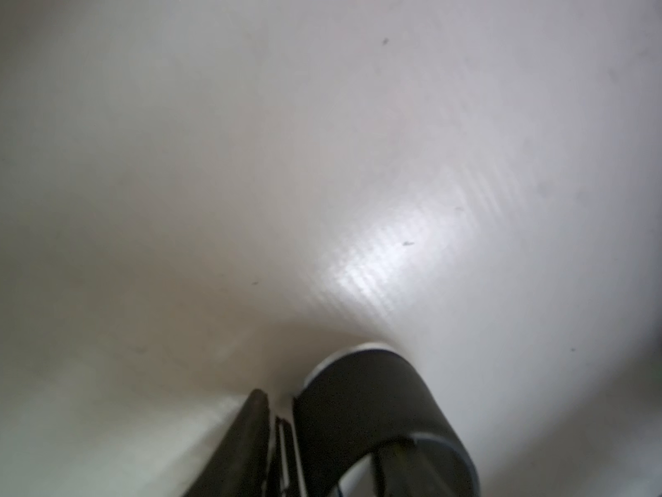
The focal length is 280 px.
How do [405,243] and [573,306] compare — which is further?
[573,306]

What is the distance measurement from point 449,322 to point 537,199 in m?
0.051

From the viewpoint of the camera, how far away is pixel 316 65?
6.9cm

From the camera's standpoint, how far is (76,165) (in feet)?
0.205

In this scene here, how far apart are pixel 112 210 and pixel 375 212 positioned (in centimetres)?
7.1

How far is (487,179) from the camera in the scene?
0.092 metres

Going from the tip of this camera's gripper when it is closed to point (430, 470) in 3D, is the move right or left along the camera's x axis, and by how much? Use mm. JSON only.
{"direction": "right", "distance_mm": 26}

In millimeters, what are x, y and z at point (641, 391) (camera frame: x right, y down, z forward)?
(167, 72, 156)

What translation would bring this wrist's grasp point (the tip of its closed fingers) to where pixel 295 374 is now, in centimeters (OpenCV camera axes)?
(-0.9, -0.9, 0.1)

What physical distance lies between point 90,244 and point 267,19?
0.068m

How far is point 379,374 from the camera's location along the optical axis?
0.293 feet

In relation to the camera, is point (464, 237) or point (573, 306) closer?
point (464, 237)

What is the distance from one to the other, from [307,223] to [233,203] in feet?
0.069

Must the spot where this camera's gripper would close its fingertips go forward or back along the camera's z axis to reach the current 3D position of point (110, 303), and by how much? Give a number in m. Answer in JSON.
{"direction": "back", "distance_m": 0.022}

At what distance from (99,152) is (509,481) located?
0.225 meters

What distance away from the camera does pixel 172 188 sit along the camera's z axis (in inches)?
2.71

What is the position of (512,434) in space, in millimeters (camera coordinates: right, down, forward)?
(89, 86, 141)

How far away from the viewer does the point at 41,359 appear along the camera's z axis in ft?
0.243

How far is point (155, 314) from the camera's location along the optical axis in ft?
0.255

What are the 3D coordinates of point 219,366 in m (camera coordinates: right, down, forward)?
(-0.036, 0.036, 0.088)

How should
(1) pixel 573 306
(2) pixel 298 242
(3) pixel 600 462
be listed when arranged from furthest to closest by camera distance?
(3) pixel 600 462 > (1) pixel 573 306 > (2) pixel 298 242

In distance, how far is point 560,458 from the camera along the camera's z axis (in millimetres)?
159

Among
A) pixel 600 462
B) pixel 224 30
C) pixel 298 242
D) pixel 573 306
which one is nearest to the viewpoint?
pixel 224 30

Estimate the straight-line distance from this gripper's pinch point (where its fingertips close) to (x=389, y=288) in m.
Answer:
0.044

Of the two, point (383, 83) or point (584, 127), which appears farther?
point (584, 127)

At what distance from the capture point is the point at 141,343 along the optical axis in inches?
3.13

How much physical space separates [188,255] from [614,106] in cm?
14.2
